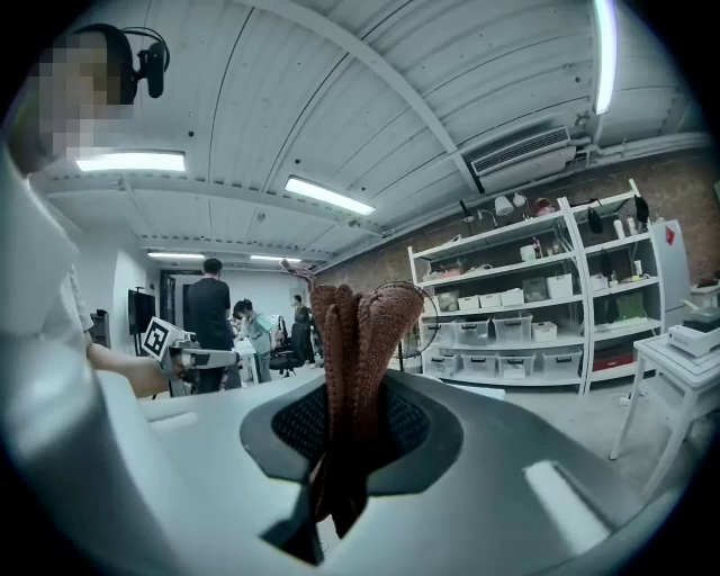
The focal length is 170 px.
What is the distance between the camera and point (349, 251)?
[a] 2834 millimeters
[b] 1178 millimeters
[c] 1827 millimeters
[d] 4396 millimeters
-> [d]
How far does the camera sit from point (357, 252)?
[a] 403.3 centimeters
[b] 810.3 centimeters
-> [a]
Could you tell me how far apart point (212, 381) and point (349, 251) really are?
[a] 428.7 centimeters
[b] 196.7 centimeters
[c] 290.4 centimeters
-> [a]
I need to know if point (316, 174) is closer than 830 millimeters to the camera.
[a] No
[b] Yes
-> [a]
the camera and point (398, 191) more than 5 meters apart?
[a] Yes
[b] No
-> [b]
